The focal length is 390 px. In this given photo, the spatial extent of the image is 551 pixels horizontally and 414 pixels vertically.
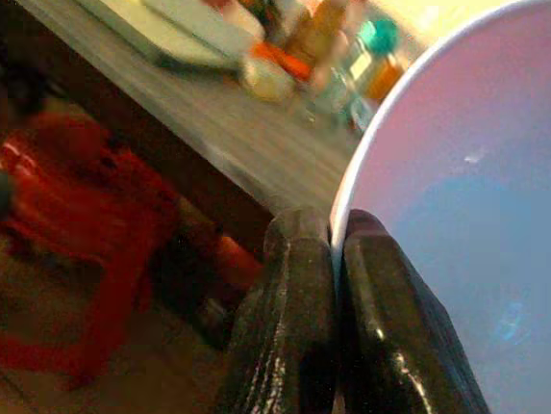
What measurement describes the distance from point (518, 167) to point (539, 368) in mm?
68

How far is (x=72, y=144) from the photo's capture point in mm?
838

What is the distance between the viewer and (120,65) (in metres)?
0.448

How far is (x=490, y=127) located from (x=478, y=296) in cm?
5.4

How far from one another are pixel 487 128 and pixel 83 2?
0.571 metres

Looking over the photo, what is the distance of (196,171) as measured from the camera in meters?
0.419

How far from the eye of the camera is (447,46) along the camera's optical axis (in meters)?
0.080

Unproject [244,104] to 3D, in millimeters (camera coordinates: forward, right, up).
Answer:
(601, -48, 159)

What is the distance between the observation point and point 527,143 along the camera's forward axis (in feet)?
0.388

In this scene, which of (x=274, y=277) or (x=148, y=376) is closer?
(x=274, y=277)

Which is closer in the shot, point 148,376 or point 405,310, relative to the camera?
point 405,310

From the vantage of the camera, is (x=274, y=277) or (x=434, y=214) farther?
(x=434, y=214)

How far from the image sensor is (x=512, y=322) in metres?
0.128

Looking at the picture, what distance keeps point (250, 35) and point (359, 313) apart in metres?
0.646

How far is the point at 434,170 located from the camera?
11.5 cm

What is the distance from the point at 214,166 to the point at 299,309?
0.357 meters

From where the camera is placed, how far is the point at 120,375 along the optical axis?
925mm

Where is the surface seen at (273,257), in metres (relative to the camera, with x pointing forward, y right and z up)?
(0.073, 0.000, -0.009)

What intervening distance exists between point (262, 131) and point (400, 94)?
481 mm

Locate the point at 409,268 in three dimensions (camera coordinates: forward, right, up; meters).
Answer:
(0.070, 0.024, -0.011)

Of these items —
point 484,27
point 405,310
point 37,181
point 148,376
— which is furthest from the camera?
point 148,376

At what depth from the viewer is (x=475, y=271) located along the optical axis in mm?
124

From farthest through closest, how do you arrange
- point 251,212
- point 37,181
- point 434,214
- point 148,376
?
point 148,376
point 37,181
point 251,212
point 434,214
